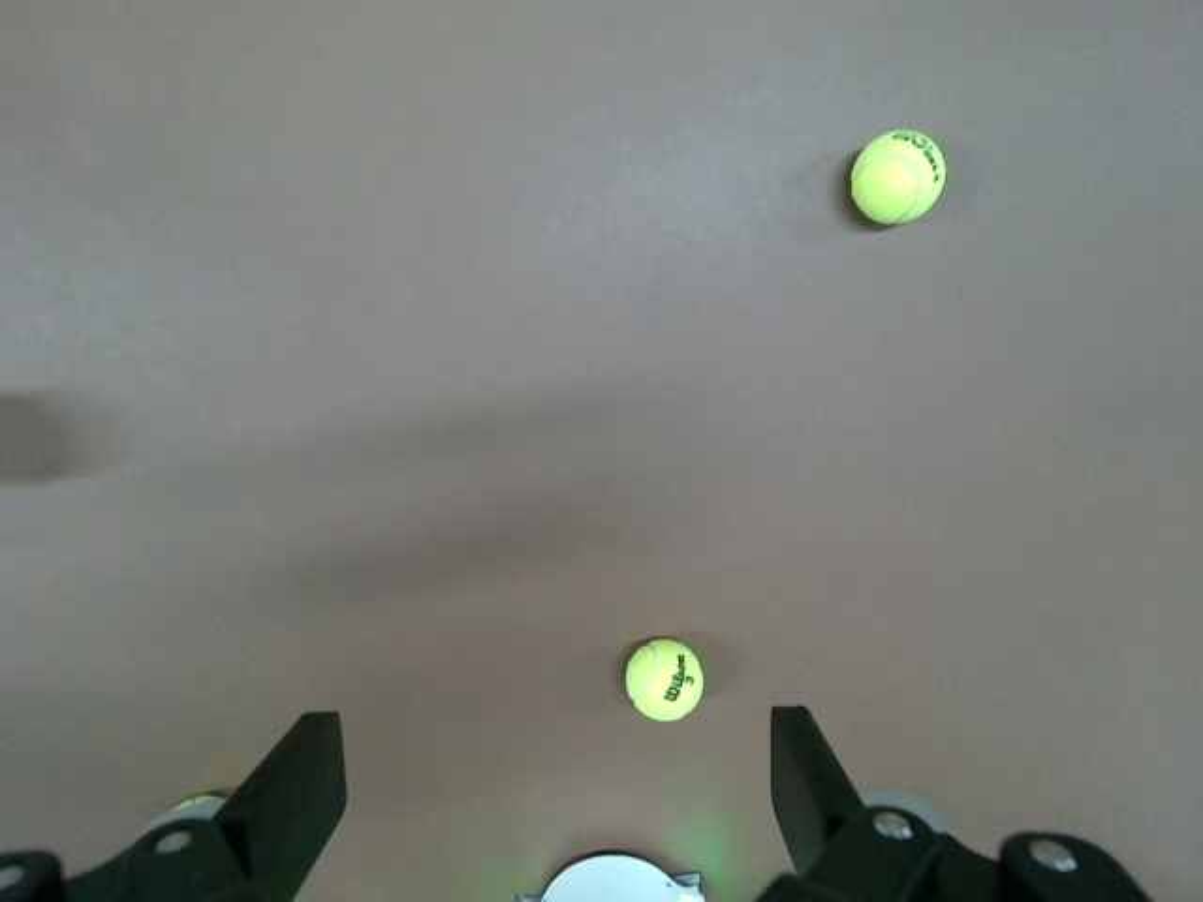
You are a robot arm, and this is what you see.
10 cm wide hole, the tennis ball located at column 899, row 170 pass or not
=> Yes.
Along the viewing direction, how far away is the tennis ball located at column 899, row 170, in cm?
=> Approx. 52.5 cm.
